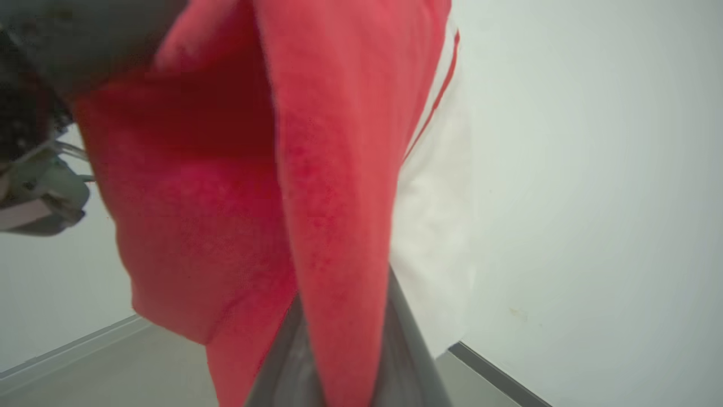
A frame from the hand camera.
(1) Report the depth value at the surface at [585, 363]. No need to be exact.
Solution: About 45 centimeters.
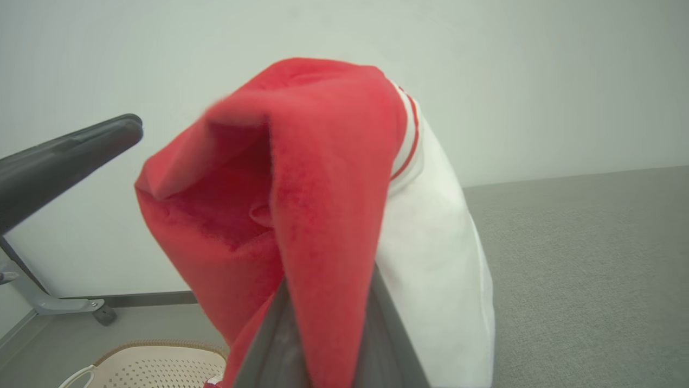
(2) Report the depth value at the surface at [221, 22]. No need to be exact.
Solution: About 47 centimeters.
